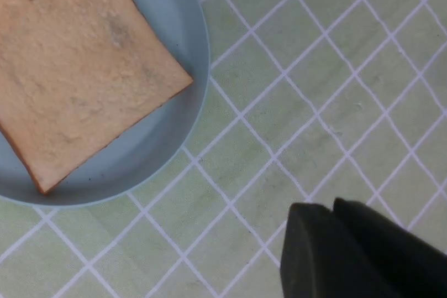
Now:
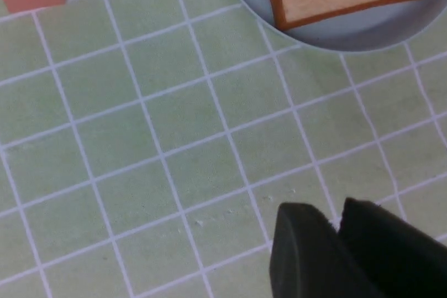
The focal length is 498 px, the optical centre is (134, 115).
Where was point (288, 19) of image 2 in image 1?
[44, 187]
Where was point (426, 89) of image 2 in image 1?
[213, 180]
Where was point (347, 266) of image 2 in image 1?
on the gripper
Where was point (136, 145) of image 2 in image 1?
out of view
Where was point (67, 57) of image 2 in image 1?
out of view
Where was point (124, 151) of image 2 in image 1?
out of view
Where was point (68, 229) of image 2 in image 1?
out of view
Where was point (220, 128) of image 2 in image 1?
out of view
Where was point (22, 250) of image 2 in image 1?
out of view
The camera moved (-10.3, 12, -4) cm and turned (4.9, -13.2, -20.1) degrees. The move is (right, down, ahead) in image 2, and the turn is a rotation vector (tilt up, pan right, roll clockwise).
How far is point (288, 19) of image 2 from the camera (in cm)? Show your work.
Match in image 1: (44, 187)
Lens distortion: small
Corrected for the turn = (44, 187) rotated by (-4.9, 13.2, 20.1) degrees = (131, 213)
Shift in y = 213 − 19 = 194 px
Pixels from centre = 213 − 115 = 98 px
Depth = (focal length × move down − pixels from centre × move ahead) ÷ shift = (498 × 12 − 98 × (-4)) ÷ 194 = (5976 − (-392)) ÷ 194 = 6368 ÷ 194 = 32.8 cm
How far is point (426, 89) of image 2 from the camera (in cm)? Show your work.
Match in image 1: (213, 180)
Lens distortion: small
Corrected for the turn = (213, 180) rotated by (-4.9, 13.2, 20.1) degrees = (299, 275)
Shift in y = 275 − 89 = 186 px
Pixels from centre = 275 − 115 = 160 px
Depth = (focal length × move down − pixels from centre × move ahead) ÷ shift = (498 × 12 − 160 × (-4)) ÷ 186 = (5976 − (-640)) ÷ 186 = 6616 ÷ 186 = 35.6 cm
